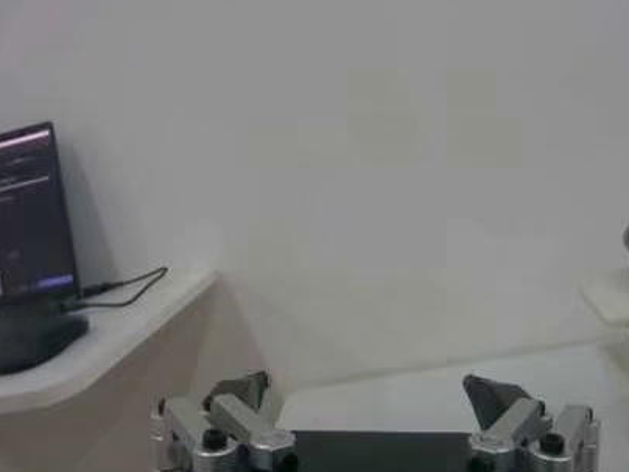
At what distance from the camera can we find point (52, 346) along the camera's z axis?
1.683 ft

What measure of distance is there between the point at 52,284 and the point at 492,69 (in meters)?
0.663

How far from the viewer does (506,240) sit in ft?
2.179

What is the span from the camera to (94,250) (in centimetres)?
79.8

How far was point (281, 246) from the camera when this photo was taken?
73.5 centimetres

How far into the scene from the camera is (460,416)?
22.91 inches

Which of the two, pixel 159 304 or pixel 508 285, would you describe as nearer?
pixel 159 304

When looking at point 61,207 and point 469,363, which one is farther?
point 61,207

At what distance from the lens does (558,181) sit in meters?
0.638

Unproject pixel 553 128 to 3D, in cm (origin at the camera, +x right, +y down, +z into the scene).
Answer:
(30.1, -13.5, 62.9)

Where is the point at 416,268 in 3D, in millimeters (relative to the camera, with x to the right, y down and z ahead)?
(141, 45, 697)

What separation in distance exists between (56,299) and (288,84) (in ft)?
1.441

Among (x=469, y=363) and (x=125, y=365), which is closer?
(x=469, y=363)

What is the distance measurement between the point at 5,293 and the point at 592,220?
81.8 cm

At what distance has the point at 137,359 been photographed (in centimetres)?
81.6

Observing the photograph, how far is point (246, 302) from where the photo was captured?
0.761 m

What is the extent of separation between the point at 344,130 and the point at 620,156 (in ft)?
1.150

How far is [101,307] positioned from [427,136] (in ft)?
1.545

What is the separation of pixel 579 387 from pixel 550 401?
0.041 m

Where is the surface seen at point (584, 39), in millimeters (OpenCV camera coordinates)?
(327, -237, 605)

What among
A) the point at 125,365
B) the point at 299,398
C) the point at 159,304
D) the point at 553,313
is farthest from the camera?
the point at 125,365

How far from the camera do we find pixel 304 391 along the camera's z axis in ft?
2.454

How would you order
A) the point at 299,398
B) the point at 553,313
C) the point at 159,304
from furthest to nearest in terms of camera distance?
the point at 299,398
the point at 553,313
the point at 159,304
